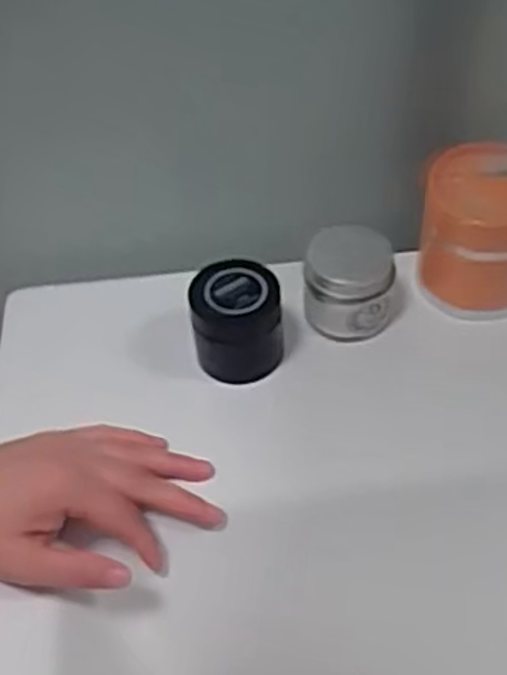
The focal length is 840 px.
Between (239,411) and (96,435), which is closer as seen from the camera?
(96,435)

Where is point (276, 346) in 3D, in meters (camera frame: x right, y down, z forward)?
(0.015, 0.007, 0.550)

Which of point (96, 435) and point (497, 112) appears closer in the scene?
point (96, 435)

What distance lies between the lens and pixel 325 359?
569 mm

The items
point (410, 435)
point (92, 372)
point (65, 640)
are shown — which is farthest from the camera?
point (92, 372)

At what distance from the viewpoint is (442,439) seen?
514 mm

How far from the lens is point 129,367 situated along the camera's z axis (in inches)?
22.88

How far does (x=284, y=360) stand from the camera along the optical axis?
0.569 metres

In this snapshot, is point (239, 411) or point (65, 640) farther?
point (239, 411)

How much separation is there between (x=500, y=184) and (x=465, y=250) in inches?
2.05

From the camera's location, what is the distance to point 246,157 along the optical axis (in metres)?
0.588

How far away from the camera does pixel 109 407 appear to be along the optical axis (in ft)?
1.927

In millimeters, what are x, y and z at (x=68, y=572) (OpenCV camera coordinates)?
(-99, 126, 442)

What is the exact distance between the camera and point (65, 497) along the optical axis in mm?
448

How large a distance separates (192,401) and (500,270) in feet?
0.723

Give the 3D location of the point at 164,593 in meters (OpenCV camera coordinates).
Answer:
(-0.055, 0.157, 0.503)

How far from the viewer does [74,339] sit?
1.997 feet

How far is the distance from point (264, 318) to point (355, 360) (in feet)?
0.252

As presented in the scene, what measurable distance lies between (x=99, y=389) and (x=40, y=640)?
7.46 inches

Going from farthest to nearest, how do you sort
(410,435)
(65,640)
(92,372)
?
(92,372) → (410,435) → (65,640)

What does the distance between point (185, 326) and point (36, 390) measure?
0.127 m

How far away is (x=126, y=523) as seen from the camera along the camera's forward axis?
46.1 cm

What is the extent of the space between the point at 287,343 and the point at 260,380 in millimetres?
37
